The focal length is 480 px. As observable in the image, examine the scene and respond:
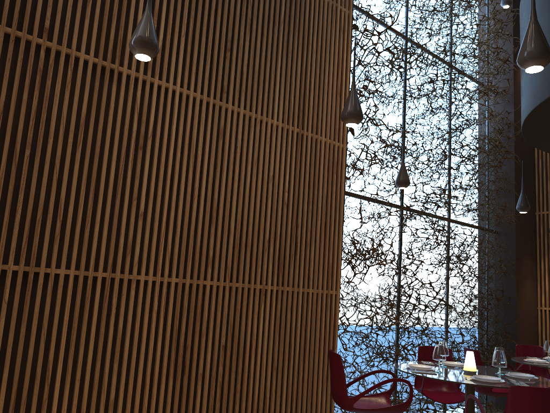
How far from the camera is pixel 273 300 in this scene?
536 centimetres

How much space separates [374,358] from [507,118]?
6.06 meters

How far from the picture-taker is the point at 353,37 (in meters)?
7.32

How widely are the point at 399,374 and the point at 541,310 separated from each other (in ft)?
13.2

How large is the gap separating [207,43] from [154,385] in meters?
3.54

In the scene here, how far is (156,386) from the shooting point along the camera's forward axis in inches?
174

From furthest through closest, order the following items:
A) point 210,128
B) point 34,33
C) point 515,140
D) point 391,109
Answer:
1. point 515,140
2. point 391,109
3. point 210,128
4. point 34,33

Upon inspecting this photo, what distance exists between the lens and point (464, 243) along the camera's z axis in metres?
8.48

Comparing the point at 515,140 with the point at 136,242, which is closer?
the point at 136,242

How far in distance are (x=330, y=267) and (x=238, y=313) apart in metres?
1.46

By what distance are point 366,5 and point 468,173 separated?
11.4ft

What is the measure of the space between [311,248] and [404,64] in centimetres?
347

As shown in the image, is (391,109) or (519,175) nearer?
(391,109)

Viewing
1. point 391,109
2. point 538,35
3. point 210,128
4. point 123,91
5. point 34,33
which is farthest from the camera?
point 391,109

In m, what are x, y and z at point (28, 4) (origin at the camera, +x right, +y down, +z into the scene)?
(-2.08, -1.80, 4.01)

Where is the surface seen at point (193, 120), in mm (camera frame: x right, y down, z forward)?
(-849, -1027, 4965)

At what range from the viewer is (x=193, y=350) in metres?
4.72

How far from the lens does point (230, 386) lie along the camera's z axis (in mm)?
4949

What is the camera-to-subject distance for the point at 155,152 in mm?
4615

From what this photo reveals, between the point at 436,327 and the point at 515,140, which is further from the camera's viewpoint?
the point at 515,140

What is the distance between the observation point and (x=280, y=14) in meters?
5.82

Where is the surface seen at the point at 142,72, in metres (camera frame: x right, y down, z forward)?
(-1.28, -1.41, 4.60)

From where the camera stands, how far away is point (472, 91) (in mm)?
8638
